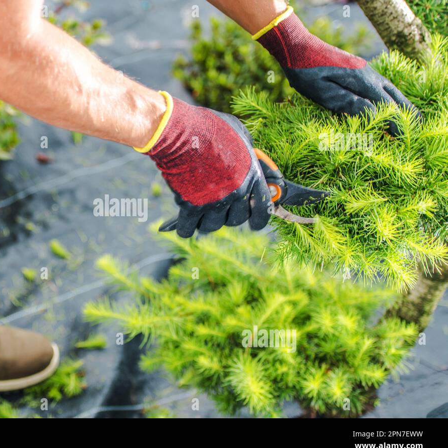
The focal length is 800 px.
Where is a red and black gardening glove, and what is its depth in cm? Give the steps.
Location: (327, 71)
Endpoints: (262, 28), (419, 118)
Size in the image = √((419 - 262)² + (118 - 28)²) = 181 px
True size ≈ 21.5 cm
Depth = focal length × true size / size in the image = 800 × 21.5 / 181 = 95.0 cm
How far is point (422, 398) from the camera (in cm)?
110.0
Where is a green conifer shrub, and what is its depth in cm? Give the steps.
Location: (264, 301)
Endpoints: (89, 304), (403, 364)
Size in the image = √((403 - 89)² + (364 - 304)²) = 320 px
True size ≈ 44.6 cm
Depth = focal length × true size / size in the image = 800 × 44.6 / 320 = 111.5 cm
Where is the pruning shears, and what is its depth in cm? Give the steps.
Location: (277, 194)
Endpoints: (162, 224), (328, 191)
Size in the image = √((328 - 162)² + (224 - 191)²) = 169 px
True size ≈ 19.7 cm
Depth = focal length × true size / size in the image = 800 × 19.7 / 169 = 93.3 cm
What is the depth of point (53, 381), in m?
1.25
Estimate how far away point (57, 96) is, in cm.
83.7
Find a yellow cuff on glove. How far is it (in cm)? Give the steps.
Location: (160, 123)
Endpoints: (146, 152), (171, 96)
Size in the image = √((171 - 146)² + (152 - 96)²) = 61 px
True size ≈ 6.8 cm
Depth = focal length × true size / size in the image = 800 × 6.8 / 61 = 89.2 cm
